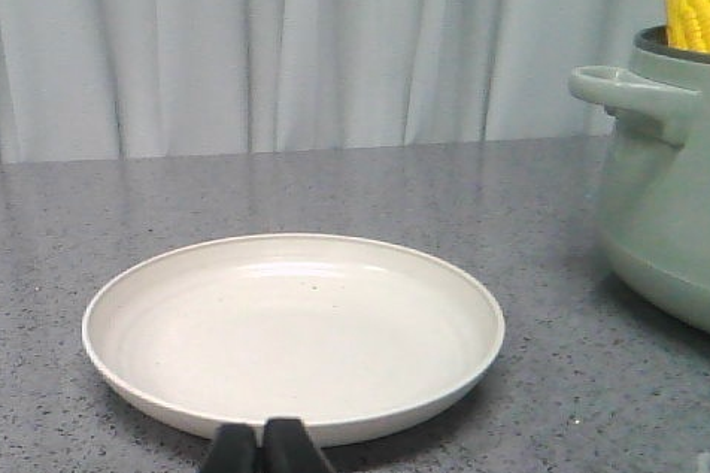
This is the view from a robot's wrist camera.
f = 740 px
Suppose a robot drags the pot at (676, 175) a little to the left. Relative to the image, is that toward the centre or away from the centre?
toward the centre

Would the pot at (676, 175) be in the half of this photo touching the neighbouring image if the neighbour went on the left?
no

